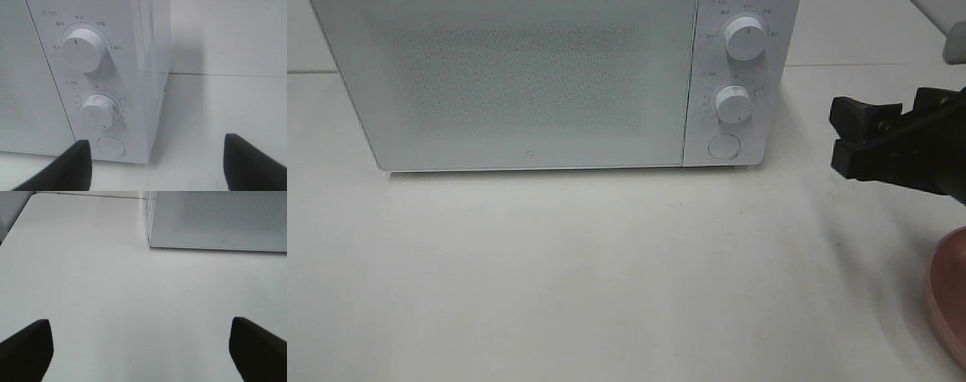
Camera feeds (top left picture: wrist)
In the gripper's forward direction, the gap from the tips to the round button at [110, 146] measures 6 in.
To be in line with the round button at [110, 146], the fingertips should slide 2 in to the left.
